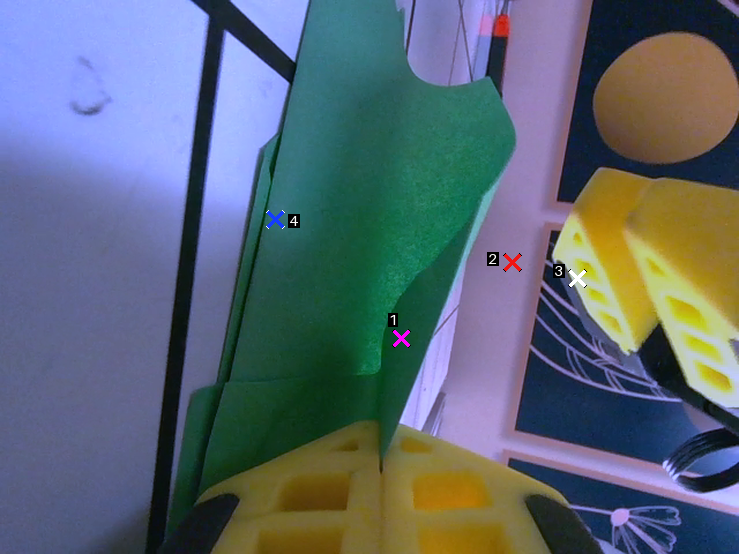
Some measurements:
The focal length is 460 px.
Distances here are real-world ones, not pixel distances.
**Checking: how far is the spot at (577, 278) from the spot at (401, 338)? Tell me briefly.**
I'd say 0.08 m.

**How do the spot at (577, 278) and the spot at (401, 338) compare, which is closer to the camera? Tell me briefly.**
That's the spot at (401, 338).

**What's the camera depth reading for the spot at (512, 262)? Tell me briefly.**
Close to 0.67 m.

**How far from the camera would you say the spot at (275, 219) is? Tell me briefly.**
Approximately 0.08 m.

